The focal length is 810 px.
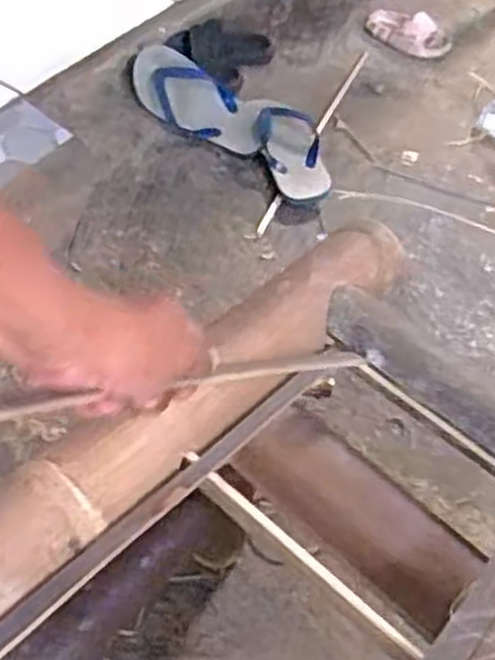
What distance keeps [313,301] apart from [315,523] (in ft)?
0.59

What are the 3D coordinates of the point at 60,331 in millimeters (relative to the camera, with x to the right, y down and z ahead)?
(-95, 0, 422)

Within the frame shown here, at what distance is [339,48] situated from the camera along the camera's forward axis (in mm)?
1574

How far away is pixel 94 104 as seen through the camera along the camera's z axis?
55.93 inches

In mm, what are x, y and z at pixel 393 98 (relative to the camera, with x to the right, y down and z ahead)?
(273, -434, 1483)

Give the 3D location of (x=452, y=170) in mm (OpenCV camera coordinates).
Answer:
(347, -269, 1346)

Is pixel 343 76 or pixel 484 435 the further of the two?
pixel 343 76

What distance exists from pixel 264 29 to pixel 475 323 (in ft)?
2.59

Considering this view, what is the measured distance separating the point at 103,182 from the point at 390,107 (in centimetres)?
55.6

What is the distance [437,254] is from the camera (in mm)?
1235

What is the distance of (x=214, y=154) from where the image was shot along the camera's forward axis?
1.36m

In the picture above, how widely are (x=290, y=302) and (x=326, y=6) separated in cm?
112.0

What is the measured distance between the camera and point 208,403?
2.017ft

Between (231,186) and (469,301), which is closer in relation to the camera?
(469,301)

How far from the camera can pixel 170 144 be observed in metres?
1.38

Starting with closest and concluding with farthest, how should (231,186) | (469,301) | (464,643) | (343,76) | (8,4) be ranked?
(464,643), (469,301), (231,186), (343,76), (8,4)

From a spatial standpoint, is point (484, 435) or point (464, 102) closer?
point (484, 435)

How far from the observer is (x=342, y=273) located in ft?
2.37

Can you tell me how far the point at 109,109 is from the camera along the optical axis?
141.3 cm

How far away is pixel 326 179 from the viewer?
129.2 cm

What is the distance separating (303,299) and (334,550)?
0.20m

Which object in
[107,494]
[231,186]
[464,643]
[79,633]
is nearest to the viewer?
[464,643]

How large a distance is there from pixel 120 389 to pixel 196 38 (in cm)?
127.5
